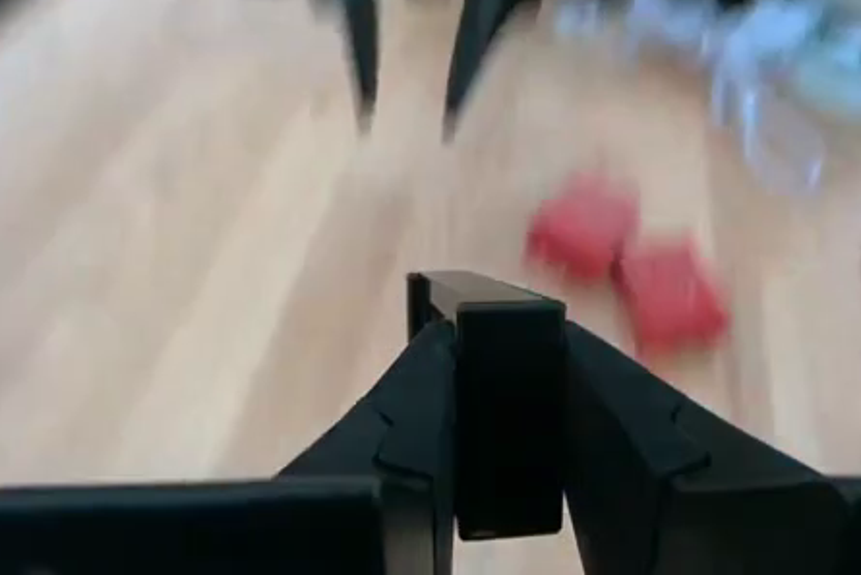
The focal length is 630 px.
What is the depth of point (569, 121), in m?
0.449
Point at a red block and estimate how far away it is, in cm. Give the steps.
Location: (585, 219)
Edge pixels: (542, 205), (621, 245)
Apparent span = √((621 - 542)² + (245 - 205)²) = 89 px
True span ≈ 5.0 cm
Distance = focal length · true span / apparent span = 630 · 5.0 / 89 = 35.4 cm
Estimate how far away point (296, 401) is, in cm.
30.3
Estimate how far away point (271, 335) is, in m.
0.323
